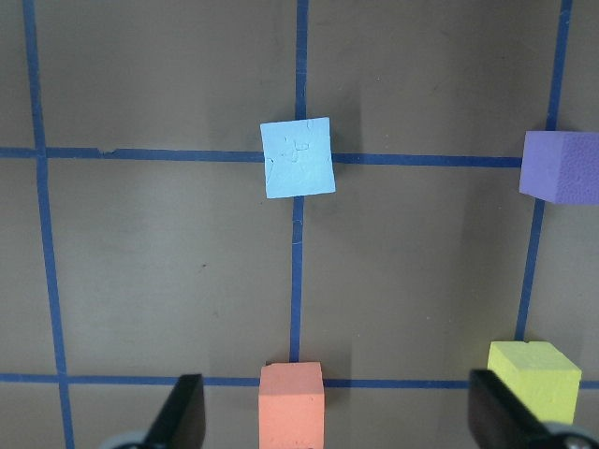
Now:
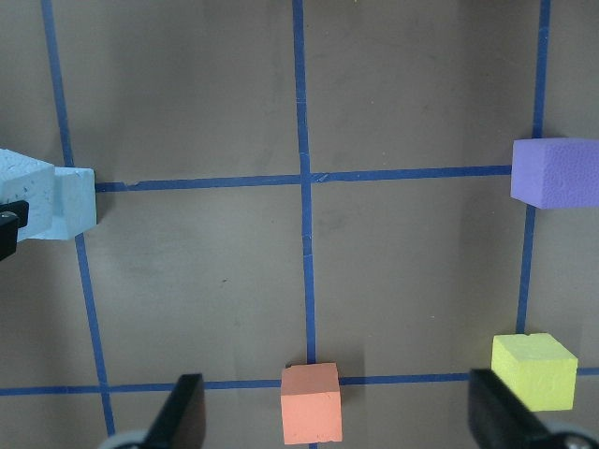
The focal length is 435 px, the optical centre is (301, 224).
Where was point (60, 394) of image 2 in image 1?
[12, 382]
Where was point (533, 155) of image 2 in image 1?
[548, 146]
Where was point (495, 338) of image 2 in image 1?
[493, 344]
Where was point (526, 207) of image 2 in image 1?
[534, 203]
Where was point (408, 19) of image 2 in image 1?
out of view
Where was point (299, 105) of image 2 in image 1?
[299, 76]
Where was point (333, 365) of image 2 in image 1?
[318, 365]
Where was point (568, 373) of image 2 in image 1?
[570, 385]
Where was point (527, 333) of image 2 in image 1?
[526, 340]
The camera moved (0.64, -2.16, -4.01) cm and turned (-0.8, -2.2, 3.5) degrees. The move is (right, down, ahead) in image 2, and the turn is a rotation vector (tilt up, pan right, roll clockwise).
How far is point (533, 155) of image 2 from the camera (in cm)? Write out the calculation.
Match in image 1: (548, 146)
Lens distortion: small
Without the rotation = (548, 146) rotated by (0.8, 2.2, -3.5) degrees = (566, 122)
Shift in x = 566 - 533 = 33 px
Pixels from centre = 566 - 301 = 265 px
Depth = (focal length · move right - pixels from centre · move ahead) / shift = (435 · 0.64 - 265 · (-4.01)) / 33 = (278.4 - (-1062.65)) / 33 = 1341.05 / 33 = 40.6 cm
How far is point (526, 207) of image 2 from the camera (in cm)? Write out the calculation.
Match in image 1: (534, 203)
Lens distortion: small
Without the rotation = (534, 203) rotated by (0.8, 2.2, -3.5) degrees = (554, 181)
Shift in x = 554 - 526 = 28 px
Pixels from centre = 554 - 301 = 253 px
Depth = (focal length · move right - pixels from centre · move ahead) / shift = (435 · 0.64 - 253 · (-4.01)) / 28 = (278.4 - (-1014.53)) / 28 = 1292.93 / 28 = 46.2 cm
